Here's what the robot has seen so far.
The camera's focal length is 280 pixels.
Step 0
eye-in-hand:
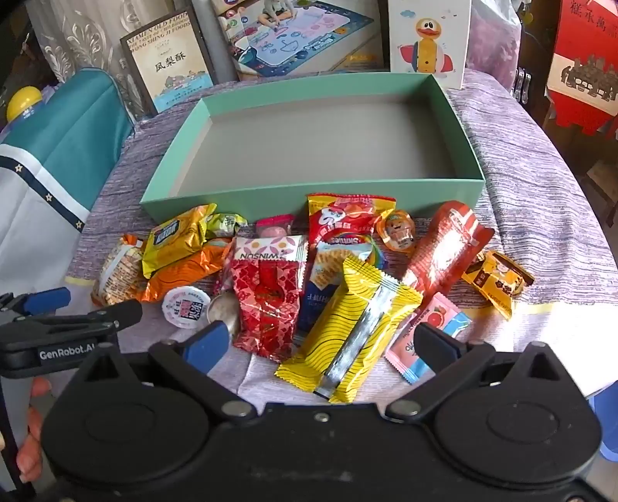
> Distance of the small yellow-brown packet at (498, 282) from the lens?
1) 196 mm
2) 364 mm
1
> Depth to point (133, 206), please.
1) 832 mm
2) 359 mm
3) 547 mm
2
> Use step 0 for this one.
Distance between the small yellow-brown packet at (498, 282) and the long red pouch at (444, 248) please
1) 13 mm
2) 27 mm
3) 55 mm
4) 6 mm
3
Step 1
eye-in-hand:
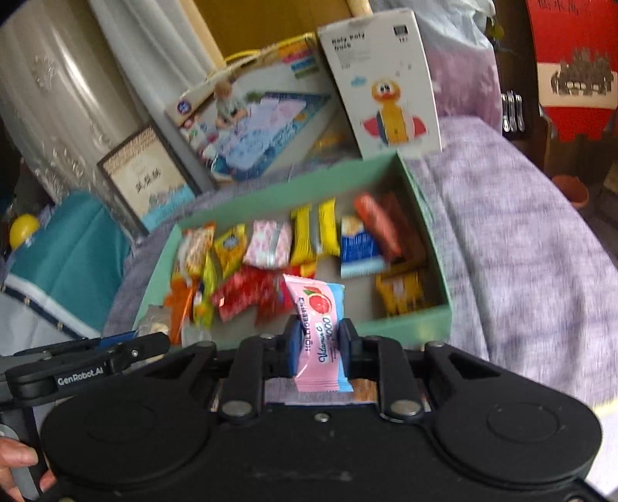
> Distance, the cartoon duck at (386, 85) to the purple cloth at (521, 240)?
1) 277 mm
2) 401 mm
1
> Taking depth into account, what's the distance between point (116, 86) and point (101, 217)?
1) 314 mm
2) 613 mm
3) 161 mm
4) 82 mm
1
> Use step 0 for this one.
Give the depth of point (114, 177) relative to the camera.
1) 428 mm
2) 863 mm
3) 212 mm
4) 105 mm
1
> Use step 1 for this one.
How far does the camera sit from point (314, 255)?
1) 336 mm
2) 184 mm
1
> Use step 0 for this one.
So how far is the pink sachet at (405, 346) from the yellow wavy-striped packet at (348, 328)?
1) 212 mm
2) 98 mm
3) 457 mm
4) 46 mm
4
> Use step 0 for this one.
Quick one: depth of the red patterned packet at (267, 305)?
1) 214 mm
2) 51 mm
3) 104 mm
1
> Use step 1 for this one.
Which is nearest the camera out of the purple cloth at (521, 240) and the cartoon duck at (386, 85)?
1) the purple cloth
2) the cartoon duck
1
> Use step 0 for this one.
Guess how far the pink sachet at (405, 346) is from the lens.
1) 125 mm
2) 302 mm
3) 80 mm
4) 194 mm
4
